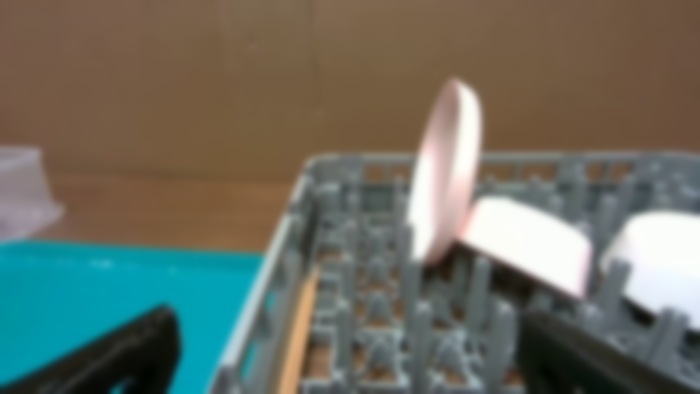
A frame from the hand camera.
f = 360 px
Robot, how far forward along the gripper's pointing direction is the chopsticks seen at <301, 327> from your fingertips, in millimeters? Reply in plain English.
Around 154 mm to go.
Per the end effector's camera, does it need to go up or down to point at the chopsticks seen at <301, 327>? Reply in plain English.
In the picture, down.
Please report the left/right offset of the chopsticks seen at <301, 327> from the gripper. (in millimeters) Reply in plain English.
About 40 mm to the left, I think.
